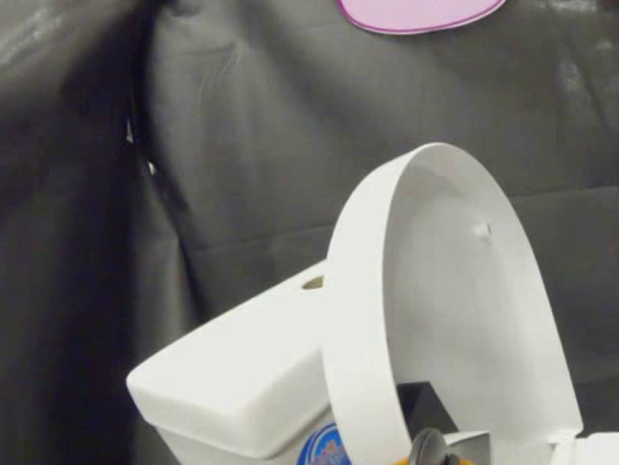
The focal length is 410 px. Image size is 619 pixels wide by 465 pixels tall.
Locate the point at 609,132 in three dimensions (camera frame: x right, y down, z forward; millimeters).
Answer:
(423, -198, 489)

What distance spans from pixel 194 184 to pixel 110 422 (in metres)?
0.386

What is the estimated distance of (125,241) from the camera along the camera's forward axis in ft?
1.689

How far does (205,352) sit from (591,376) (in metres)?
0.638

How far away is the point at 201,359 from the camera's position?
0.731 ft

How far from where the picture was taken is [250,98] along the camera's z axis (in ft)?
1.976

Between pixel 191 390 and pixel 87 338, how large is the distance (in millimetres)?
303

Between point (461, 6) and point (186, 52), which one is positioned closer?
point (461, 6)

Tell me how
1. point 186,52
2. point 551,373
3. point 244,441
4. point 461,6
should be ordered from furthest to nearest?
1. point 186,52
2. point 461,6
3. point 551,373
4. point 244,441

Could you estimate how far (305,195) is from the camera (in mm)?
607

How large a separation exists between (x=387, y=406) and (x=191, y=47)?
67.5 cm

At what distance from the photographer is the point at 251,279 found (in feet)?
2.103

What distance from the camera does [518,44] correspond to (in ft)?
1.652

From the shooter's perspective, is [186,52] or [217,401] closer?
[217,401]

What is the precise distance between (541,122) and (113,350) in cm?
65.9

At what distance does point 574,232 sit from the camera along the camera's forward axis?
52.5 centimetres

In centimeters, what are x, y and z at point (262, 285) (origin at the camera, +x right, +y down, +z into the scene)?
(-7.4, 9.1, 64.0)

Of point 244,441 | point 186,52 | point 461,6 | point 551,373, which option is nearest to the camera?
point 244,441

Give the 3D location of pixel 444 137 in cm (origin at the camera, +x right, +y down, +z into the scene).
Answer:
(18.2, -16.0, 55.8)

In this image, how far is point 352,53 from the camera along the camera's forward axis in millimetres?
569

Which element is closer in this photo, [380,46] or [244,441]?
[244,441]

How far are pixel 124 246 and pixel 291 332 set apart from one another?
372 mm

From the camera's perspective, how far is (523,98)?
519 mm
